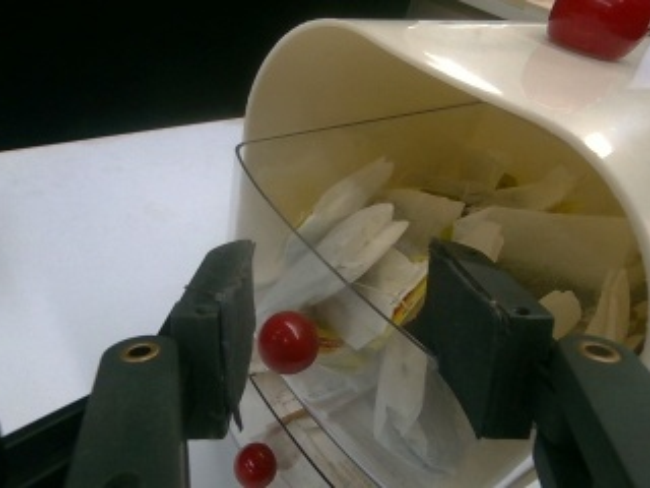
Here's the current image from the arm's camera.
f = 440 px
I want to know how far the surface at (549, 346) is from the camera.
7.3cm

Work out how much farther the surface at (124, 92) lies from the camera than the surface at (35, 194) does.
31.9cm

Need depth of the surface at (644, 212) from the camera.
7.3cm

Is the surface at (15, 125) farther from the camera than the surface at (179, 320), or is it the other way around?
the surface at (15, 125)

From the camera, how far is the surface at (252, 27)?
79.2cm

